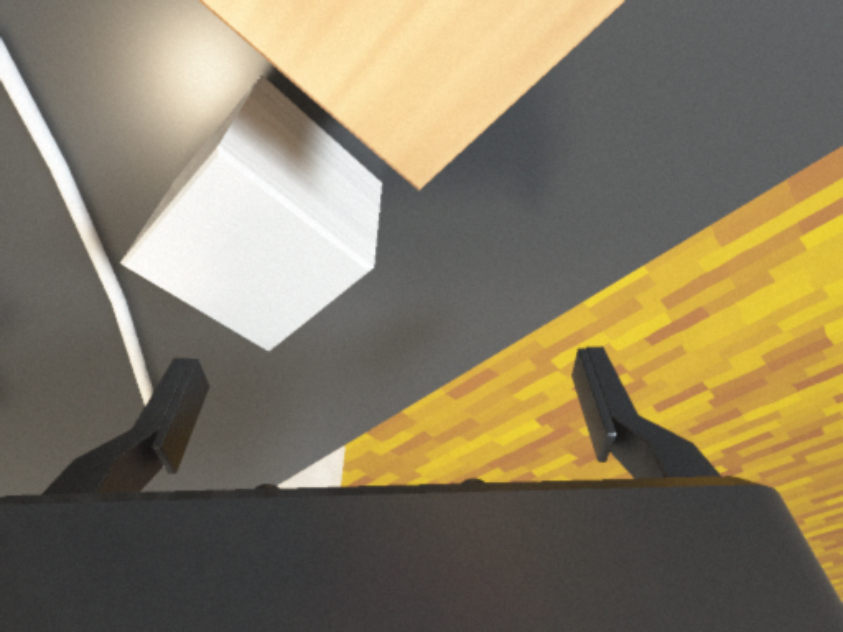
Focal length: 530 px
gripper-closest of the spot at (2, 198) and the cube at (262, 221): the cube at (262, 221)
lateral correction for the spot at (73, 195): left
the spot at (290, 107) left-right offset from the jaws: 0.023 m left
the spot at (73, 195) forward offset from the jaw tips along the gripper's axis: 0.037 m
